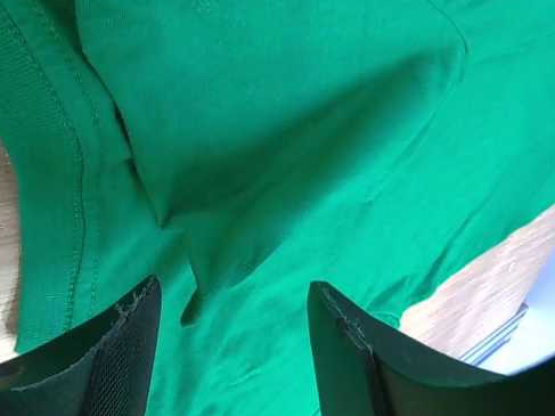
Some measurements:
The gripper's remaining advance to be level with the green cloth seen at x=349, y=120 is 0.082 meters.
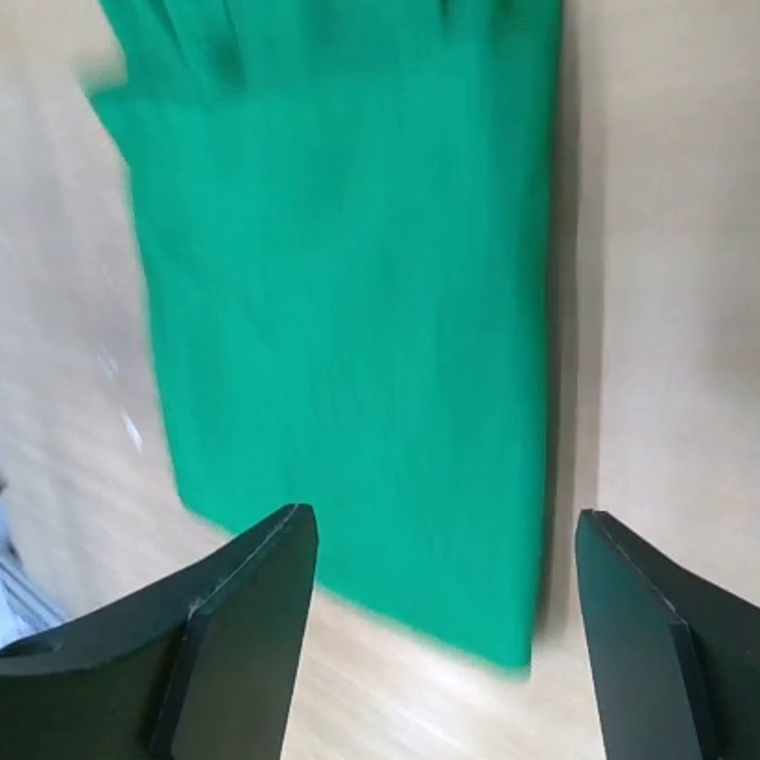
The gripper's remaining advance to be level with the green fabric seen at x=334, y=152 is 0.127 meters.
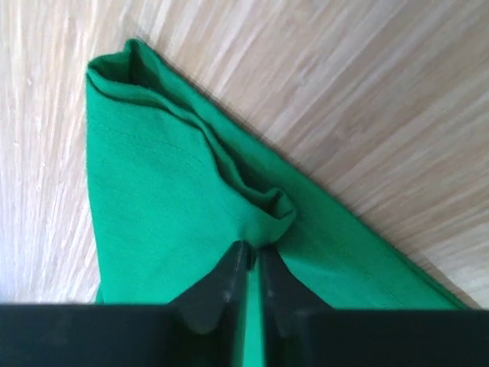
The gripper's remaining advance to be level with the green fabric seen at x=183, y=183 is 0.036 meters.
